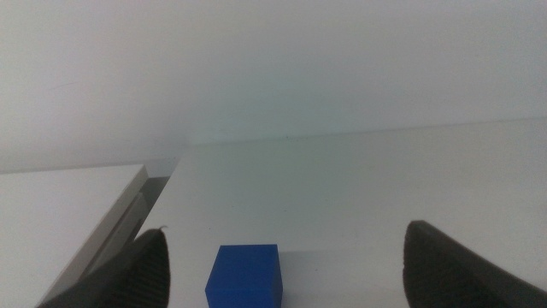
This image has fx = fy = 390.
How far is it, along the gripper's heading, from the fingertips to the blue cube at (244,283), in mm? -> That'd be 140 mm.
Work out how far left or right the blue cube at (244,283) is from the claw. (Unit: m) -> My estimate is 0.026 m to the left.
